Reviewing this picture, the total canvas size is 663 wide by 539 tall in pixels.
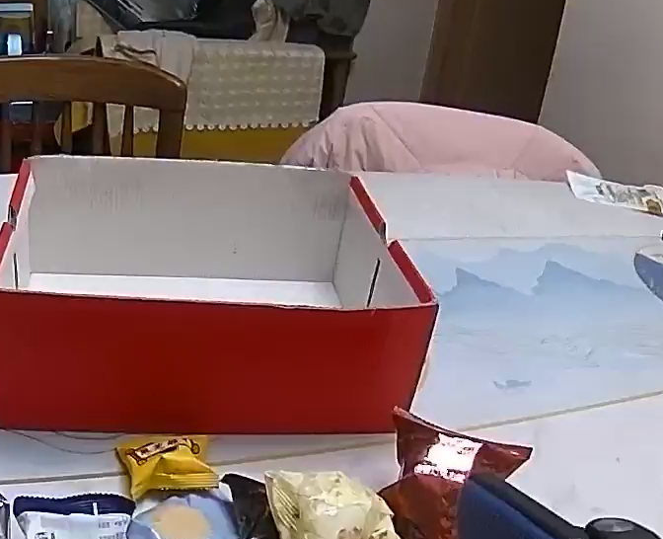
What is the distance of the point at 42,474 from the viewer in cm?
41.0

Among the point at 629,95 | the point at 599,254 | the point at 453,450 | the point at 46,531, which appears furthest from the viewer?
the point at 629,95

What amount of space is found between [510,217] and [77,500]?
0.69 metres

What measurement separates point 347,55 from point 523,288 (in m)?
1.80

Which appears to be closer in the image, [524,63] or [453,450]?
[453,450]

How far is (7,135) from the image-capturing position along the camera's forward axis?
8.279ft

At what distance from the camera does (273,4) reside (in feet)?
7.54

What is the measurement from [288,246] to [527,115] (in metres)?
2.47

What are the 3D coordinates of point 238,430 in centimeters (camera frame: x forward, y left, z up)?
(47.7, 6.0, -10.6)

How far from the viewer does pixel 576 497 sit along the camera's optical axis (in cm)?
48.5

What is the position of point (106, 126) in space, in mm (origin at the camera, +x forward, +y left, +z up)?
(2158, 679, 442)

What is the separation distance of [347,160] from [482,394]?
635 millimetres

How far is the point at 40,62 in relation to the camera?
1.12 m

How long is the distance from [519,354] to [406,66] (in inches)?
82.68

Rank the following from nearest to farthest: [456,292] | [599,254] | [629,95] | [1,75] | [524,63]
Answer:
[456,292] → [599,254] → [1,75] → [629,95] → [524,63]

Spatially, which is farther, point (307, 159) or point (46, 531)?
point (307, 159)

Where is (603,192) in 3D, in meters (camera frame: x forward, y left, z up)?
(1.065, -0.414, 0.118)

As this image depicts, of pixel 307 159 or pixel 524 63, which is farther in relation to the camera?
pixel 524 63

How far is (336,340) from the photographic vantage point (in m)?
0.45

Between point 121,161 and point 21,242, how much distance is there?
4.46 inches

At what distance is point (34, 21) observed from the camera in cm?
409.4

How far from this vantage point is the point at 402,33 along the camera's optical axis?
8.209 feet

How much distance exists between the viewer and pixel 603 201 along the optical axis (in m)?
1.04
